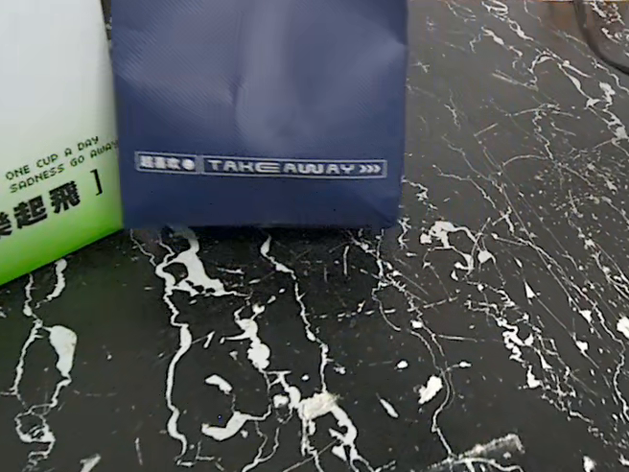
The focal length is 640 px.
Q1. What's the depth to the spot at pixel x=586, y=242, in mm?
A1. 351 mm.

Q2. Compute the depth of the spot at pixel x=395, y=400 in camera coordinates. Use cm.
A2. 27.7 cm.

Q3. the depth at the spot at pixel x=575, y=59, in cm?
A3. 53.6 cm.

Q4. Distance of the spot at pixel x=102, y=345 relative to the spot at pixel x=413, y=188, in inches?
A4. 6.9 in.

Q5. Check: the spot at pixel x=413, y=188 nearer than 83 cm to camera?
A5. Yes.

